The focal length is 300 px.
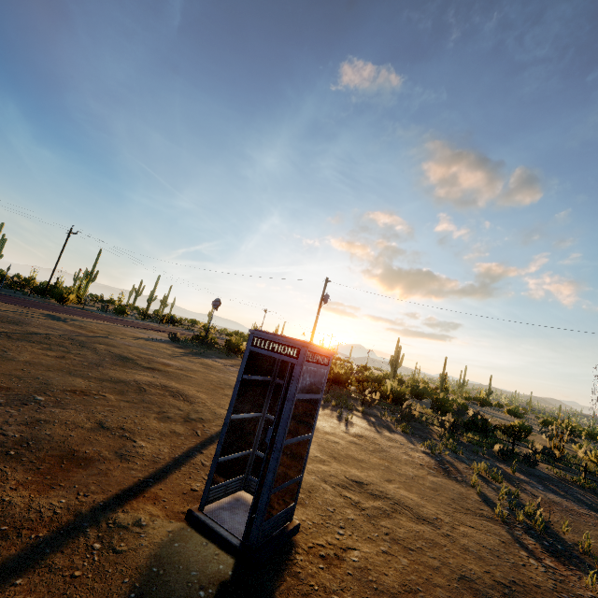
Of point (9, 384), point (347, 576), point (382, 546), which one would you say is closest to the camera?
point (347, 576)

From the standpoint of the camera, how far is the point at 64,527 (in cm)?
338

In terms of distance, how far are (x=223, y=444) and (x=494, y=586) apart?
455 cm

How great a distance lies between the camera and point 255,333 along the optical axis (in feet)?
14.5

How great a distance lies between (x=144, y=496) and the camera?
4.30m

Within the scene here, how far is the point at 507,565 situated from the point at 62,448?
780 cm

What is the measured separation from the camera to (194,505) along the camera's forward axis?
4.41 metres

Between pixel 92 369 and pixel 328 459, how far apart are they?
8.41m

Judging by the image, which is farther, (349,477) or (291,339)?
(349,477)

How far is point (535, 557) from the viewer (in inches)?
225

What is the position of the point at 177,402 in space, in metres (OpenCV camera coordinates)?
(-3.73, 3.18, 9.21)

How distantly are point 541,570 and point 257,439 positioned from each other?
553 centimetres

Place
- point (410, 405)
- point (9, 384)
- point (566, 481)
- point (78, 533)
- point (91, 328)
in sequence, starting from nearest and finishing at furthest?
1. point (78, 533)
2. point (9, 384)
3. point (566, 481)
4. point (91, 328)
5. point (410, 405)

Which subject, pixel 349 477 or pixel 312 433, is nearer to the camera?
pixel 312 433

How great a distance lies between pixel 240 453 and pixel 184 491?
1083mm

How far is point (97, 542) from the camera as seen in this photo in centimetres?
331

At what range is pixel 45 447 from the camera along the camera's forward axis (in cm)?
491

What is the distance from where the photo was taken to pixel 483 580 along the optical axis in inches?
177

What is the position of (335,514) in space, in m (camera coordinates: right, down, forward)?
(0.65, 3.82, 5.30)

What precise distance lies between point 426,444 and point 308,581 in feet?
34.0

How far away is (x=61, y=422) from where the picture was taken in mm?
5832

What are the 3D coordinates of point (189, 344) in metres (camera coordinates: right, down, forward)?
(-9.74, 4.02, 26.52)

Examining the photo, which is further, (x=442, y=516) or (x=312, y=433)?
(x=442, y=516)
